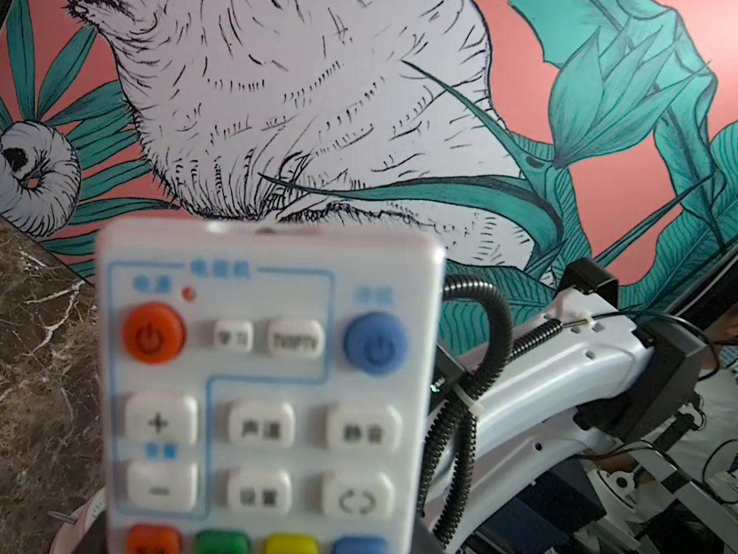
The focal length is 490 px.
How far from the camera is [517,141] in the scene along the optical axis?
70.3cm

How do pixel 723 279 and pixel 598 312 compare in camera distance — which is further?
pixel 723 279

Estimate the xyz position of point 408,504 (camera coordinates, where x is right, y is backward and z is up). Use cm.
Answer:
(0.5, -7.6, -3.1)

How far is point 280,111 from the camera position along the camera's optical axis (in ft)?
2.190

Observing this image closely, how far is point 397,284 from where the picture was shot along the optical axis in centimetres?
6.9

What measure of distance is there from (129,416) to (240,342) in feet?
0.062

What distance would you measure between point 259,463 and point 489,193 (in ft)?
2.260

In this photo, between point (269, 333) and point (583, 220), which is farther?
point (583, 220)

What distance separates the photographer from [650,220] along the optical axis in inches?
29.53

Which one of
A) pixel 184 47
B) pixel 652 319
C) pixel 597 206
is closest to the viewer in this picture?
pixel 652 319

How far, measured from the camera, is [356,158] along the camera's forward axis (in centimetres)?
69.6

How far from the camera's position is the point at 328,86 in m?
0.662

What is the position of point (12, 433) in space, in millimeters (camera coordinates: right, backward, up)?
(-345, -415, -144)

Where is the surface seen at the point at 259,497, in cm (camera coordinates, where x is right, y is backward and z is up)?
(-1.7, -7.1, -3.0)

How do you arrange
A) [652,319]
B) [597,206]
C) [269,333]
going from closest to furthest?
[269,333], [652,319], [597,206]

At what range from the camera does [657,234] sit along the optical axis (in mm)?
758

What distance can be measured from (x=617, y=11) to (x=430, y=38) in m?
0.211

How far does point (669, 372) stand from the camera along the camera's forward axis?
1.234 feet

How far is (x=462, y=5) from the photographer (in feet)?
2.106

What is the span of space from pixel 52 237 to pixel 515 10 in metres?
0.730

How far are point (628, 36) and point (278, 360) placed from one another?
2.405 feet

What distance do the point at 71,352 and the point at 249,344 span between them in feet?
1.951

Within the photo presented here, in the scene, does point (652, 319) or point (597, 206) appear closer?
point (652, 319)
